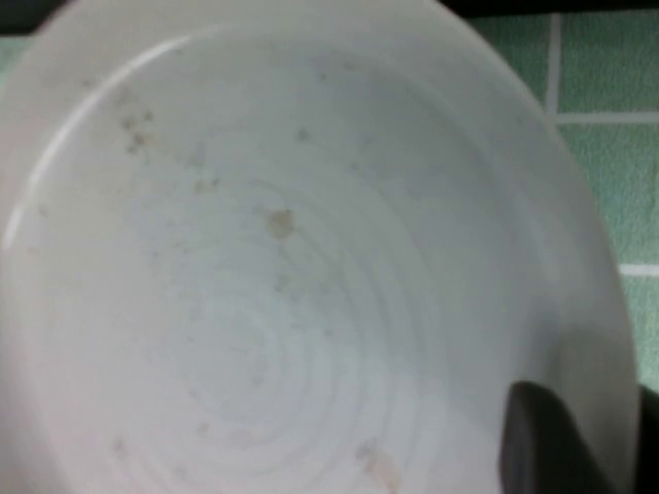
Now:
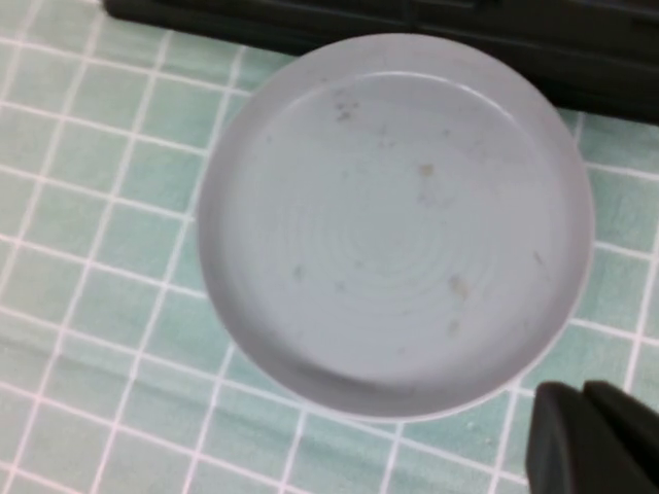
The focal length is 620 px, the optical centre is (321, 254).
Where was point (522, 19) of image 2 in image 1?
out of view
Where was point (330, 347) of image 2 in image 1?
out of view
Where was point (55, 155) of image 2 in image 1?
out of view
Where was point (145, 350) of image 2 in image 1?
out of view
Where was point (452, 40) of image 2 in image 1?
out of view
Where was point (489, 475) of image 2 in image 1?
out of view
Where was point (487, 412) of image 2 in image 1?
out of view
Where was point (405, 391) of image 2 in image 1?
out of view
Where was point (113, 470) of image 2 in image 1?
out of view
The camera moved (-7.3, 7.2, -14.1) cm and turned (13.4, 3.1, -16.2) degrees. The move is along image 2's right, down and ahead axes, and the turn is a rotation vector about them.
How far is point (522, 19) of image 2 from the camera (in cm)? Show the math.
In image 1: out of view, so can't triangulate
Depth ≈ 32.8 cm
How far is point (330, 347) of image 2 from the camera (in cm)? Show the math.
In image 1: out of view, so can't triangulate
Depth ≈ 32.1 cm
